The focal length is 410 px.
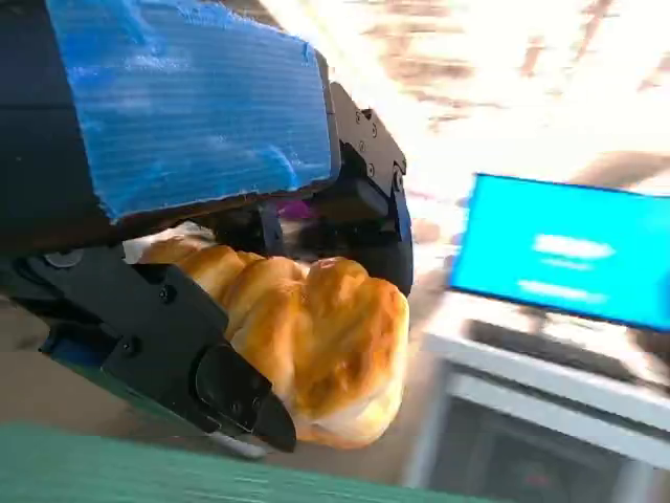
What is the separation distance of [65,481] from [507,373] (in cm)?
96.4

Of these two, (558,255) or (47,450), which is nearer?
(47,450)

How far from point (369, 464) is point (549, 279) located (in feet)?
3.023

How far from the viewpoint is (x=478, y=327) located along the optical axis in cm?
121.4

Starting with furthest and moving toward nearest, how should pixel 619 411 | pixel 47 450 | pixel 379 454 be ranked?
pixel 379 454
pixel 619 411
pixel 47 450

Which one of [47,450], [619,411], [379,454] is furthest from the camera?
[379,454]

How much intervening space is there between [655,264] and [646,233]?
84mm

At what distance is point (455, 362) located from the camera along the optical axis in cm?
108.9

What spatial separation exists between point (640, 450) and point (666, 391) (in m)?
0.176

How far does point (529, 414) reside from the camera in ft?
3.394

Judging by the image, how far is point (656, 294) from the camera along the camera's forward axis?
1056mm

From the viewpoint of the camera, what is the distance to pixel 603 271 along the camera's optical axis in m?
1.101

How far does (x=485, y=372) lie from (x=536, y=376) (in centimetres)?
12.1

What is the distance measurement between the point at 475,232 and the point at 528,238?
144 mm

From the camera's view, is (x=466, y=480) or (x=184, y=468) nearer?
(x=184, y=468)

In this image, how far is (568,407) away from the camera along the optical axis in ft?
3.286

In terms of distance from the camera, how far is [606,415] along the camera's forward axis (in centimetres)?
97.8

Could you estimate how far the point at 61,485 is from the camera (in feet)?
1.117

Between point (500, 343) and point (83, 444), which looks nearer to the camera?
point (83, 444)

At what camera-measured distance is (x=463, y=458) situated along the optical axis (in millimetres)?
1191

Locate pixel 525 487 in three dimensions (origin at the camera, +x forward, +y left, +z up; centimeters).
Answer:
(113.3, -53.4, -65.1)

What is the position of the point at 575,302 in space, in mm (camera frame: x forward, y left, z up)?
(1129, -669, -133)

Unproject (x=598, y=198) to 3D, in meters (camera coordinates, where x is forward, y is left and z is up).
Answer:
(1.100, -0.715, 0.150)
